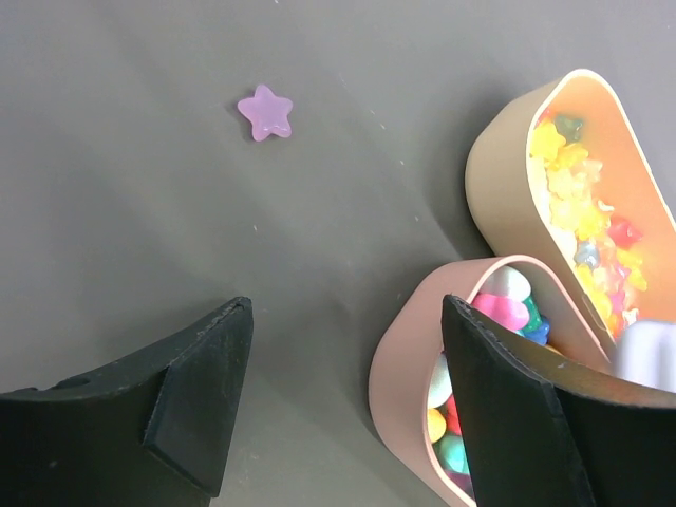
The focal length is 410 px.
depth at the pink tray seen at 407,359 - 156 mm
camera depth of the tan tray seen at 491,158 - 195 mm
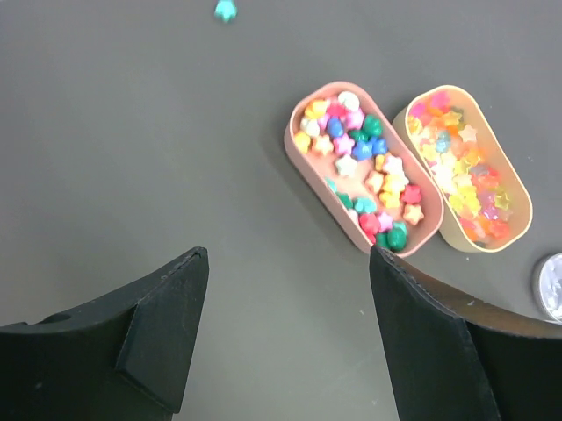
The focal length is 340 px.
depth at point 299,201 - 373 mm
camera depth of the yellow-orange tray seen at 515,230 - 388 mm
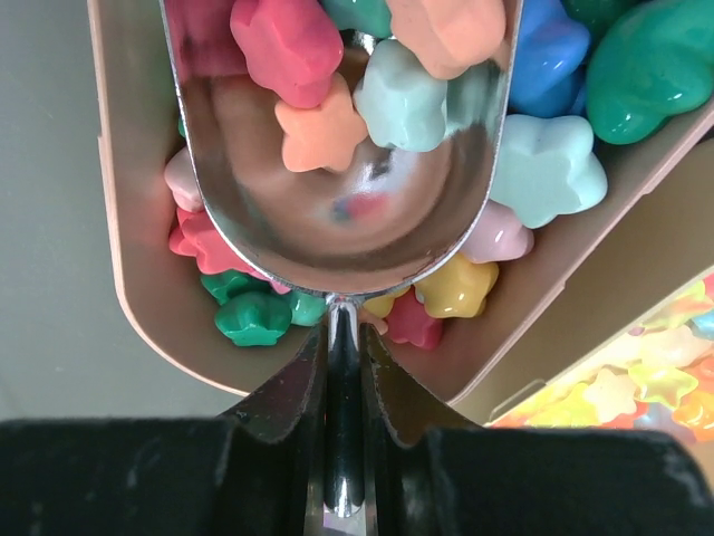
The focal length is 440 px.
depth at the scoop seen at 335,201 - 107 mm
camera depth of point 567,417 - 182 mm
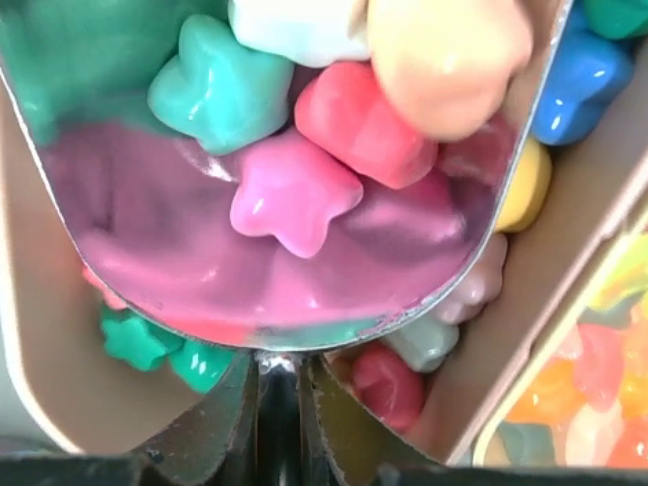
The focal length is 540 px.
depth at the metal scoop seen at 120,249 - 98 mm
camera depth of the pink tray seen at 10,303 - 113 mm
